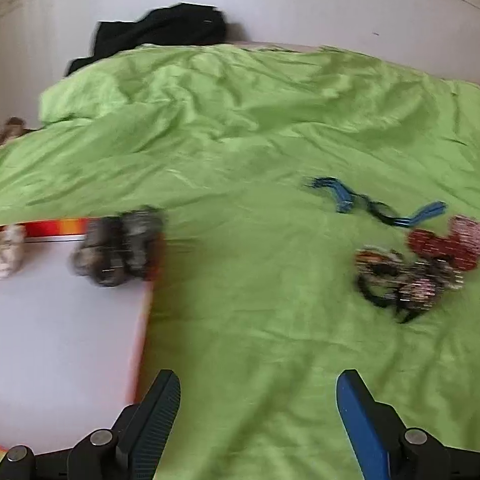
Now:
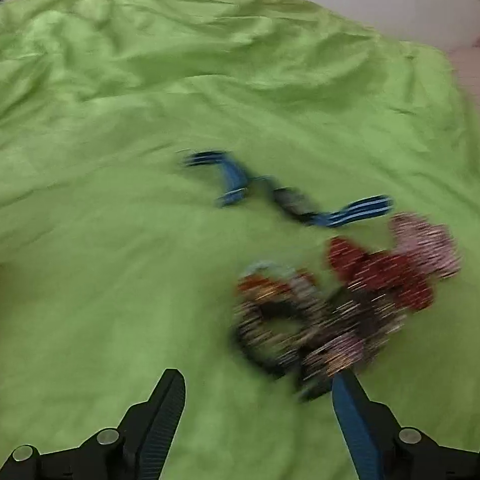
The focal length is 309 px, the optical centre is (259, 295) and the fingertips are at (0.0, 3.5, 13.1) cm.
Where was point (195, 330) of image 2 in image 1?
[334, 277]
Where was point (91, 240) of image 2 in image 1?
[258, 228]
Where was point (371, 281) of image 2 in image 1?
[436, 251]
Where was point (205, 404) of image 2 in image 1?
[342, 318]
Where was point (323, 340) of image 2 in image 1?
[410, 282]
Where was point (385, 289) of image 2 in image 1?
[446, 256]
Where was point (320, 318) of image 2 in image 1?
[407, 271]
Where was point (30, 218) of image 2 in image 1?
[207, 214]
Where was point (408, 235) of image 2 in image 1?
[462, 229]
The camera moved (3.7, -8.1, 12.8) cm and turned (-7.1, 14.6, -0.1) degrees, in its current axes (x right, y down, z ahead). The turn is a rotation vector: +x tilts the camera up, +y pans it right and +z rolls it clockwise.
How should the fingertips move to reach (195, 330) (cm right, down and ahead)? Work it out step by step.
Same point in image 1: (334, 277)
Lens distortion: small
With the camera's turn undone = (334, 277) rotated by (7.1, -14.6, 0.1) degrees = (254, 239)
Parallax in y = 239 − 330 = -91 px
Pixels from centre = 239 − 295 = -56 px
Depth = (focal length × move down − pixels from centre × move ahead) ÷ parallax = (309 × (-8.1) − (-56) × 12.8) ÷ (-91) = (-2502.9 − (-716.8)) ÷ (-91) = -1786.1 ÷ (-91) = 19.6 cm
Right of the camera = (x − centre x) × depth ÷ focal length = (195 − 259) × 19.6 ÷ 309 = -4.1 cm
Down from the camera = (y − centre y) × depth ÷ focal length = (330 − 295) × 19.6 ÷ 309 = 2.2 cm
Offset = (right, down, depth) − fingertips = (-4.1, 2.2, 19.6) − (0.0, 3.5, 13.1) = (-4.1, -1.3, 6.5) cm
Between the fingers? no
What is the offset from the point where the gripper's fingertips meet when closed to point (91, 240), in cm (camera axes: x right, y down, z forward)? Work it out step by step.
Same point in image 1: (258, 228)
Lens distortion: too large to triangulate
Estimated depth ≈ 20.7 cm
Right of the camera ≈ -12.7 cm
Down from the camera ≈ -4.1 cm
Offset = (right, down, depth) − fingertips = (-12.7, -4.1, 20.7) − (0.0, 3.5, 13.1) = (-12.7, -7.6, 7.6) cm
Between the fingers? no
